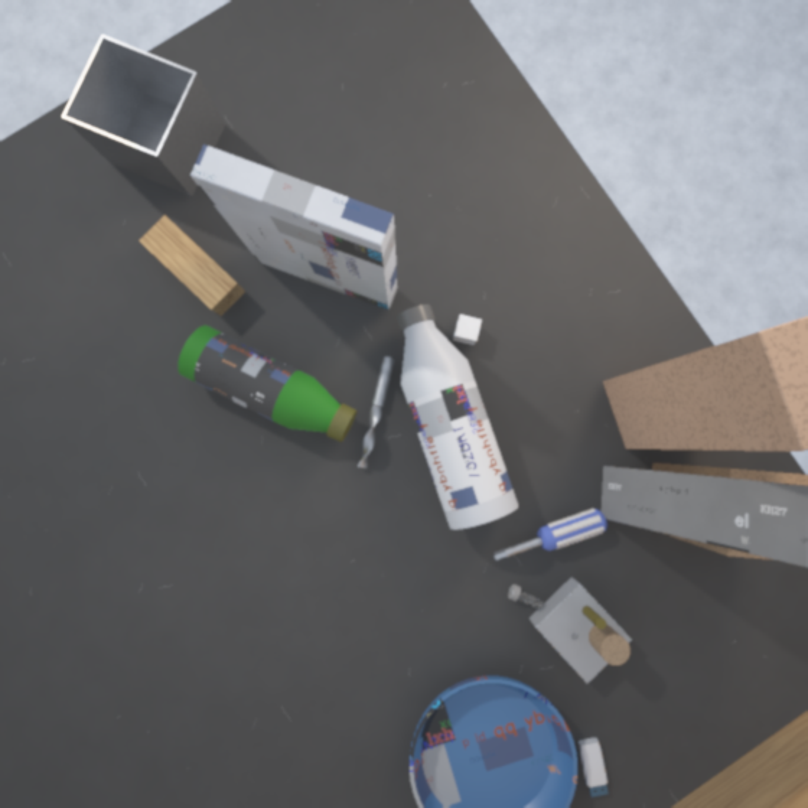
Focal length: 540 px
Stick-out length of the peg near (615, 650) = 27mm
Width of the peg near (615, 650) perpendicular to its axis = 22mm
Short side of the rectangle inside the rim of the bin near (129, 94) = 71mm
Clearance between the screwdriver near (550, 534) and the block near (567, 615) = 29mm
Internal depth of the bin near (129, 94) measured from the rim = 67mm
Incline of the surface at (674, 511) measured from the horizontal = 73 degrees
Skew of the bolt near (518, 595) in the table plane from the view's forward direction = 63 degrees
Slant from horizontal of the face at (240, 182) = 1 degree
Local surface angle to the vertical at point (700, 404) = 0 degrees
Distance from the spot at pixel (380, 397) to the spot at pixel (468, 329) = 95mm
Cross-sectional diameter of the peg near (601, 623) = 8mm
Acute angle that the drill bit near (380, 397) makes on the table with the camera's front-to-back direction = 15 degrees
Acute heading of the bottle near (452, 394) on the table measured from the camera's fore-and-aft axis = 18 degrees
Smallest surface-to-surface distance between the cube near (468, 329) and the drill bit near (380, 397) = 55mm
